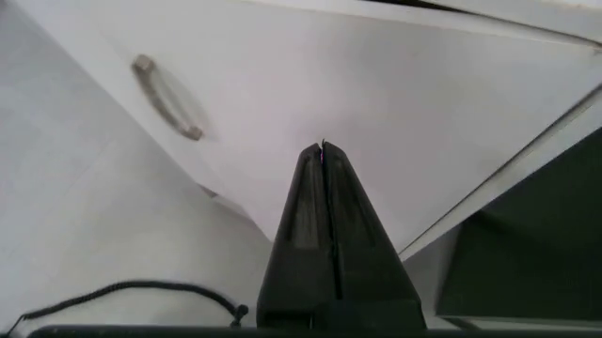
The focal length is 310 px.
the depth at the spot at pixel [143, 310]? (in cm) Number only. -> 81
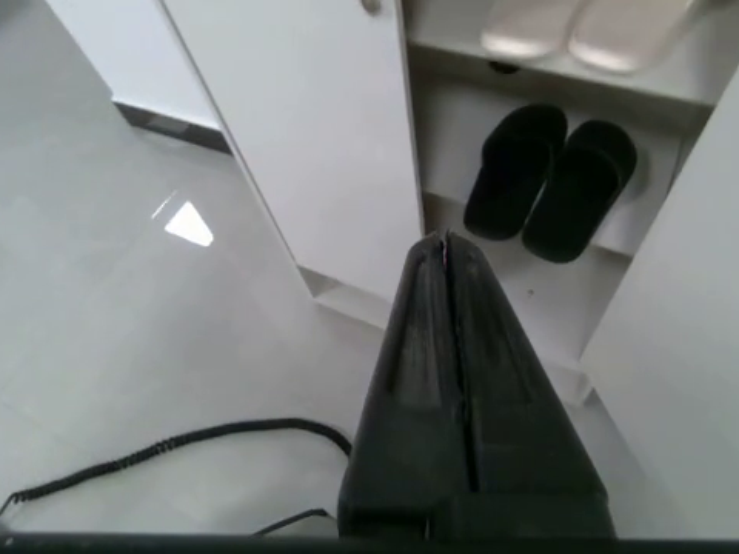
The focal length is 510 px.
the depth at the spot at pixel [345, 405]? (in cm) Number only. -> 86
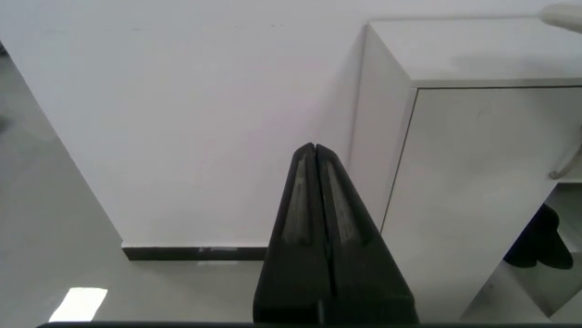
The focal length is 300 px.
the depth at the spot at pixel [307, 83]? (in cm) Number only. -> 47
